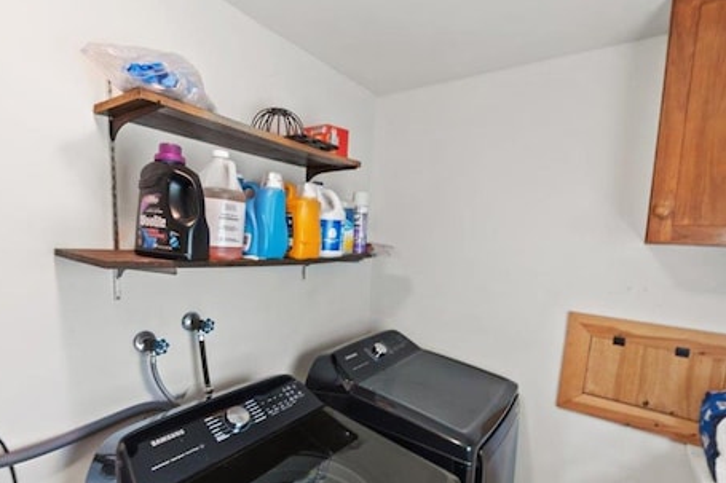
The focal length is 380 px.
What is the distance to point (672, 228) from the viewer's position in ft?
4.36

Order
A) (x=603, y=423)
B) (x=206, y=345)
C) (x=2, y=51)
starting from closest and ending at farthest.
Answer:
1. (x=2, y=51)
2. (x=206, y=345)
3. (x=603, y=423)

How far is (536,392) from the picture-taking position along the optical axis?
180 cm

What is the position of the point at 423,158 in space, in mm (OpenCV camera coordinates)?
(310, -431, 2141)

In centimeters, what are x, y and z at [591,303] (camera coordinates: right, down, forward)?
(98, 28, 173)

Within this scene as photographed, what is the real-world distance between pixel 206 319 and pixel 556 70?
1.80 m

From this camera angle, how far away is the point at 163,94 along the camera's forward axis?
91 cm

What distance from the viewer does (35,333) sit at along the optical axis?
36.0 inches

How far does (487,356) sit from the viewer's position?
75.9 inches

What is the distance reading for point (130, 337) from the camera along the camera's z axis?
43.7 inches

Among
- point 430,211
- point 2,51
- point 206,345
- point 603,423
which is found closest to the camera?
point 2,51

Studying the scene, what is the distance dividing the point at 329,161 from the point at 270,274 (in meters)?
0.53

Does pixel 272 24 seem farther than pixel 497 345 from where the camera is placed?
No

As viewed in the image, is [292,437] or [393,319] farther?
[393,319]

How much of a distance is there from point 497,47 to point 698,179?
892 millimetres

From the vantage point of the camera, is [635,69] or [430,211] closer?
[635,69]

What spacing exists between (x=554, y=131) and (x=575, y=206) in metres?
0.35

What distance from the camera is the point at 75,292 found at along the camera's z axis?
3.25 feet

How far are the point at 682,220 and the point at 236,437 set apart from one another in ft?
4.96

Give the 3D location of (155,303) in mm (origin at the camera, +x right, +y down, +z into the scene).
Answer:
(-683, 207, 1183)

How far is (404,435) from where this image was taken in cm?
127

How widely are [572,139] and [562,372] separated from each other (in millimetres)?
1027

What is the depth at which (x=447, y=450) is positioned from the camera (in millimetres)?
1196
